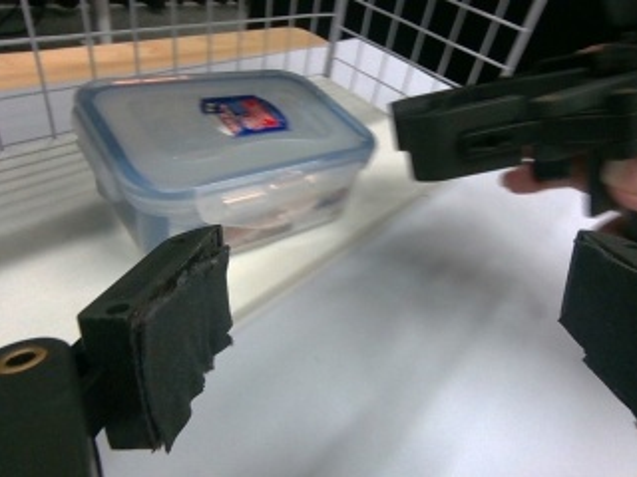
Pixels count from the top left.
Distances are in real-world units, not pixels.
how far apart pixel (460, 96) and pixel (600, 181)
Around 7.2 cm.
In this photo, does pixel (198, 352) lie less than 20 cm from the point the shot was taken from?
yes
Please tell me the depth of pixel (397, 366) as seen from the camera.
Maybe 20.2 cm.
How much distance separates the camera from pixel (269, 303)?
Looks like 21.7 cm.
How far is pixel (397, 366) located from pixel (385, 384)?
That's roughly 1.2 cm.
Is pixel (456, 217) nearer to the camera than pixel (385, 384), or the other way round?
Going with pixel (385, 384).
